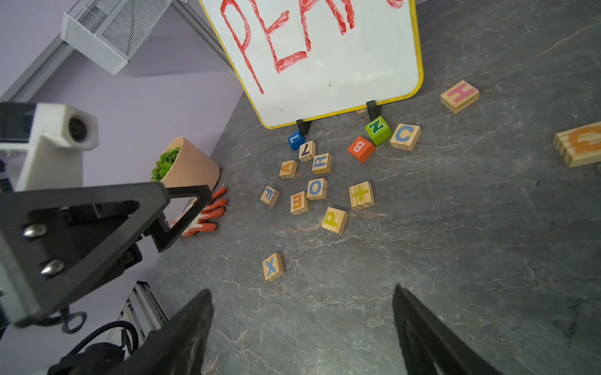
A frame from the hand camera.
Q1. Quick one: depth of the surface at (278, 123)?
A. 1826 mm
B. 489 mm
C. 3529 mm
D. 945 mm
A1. B

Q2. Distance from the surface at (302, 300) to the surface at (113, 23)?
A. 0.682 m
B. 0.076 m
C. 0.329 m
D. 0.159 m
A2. A

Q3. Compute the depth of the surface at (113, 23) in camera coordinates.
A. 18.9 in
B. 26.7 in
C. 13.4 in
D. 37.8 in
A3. A

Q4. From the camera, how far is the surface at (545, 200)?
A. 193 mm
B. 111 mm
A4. A

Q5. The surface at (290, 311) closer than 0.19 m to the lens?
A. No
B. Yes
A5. A

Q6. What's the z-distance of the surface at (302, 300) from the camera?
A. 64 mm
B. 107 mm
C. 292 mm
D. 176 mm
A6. C

